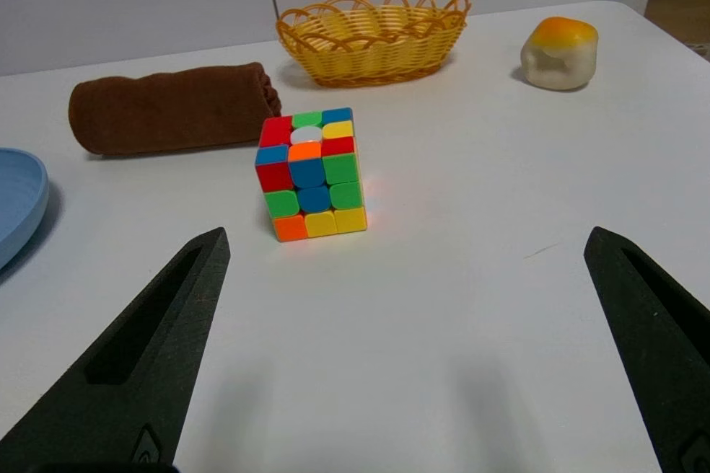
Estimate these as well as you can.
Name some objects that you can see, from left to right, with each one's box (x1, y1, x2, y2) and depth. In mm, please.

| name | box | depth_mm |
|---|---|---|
| brown rolled towel | [69, 63, 281, 155] | 357 |
| rubik's cube | [255, 107, 367, 242] | 259 |
| yellow wicker basket | [276, 0, 470, 87] | 408 |

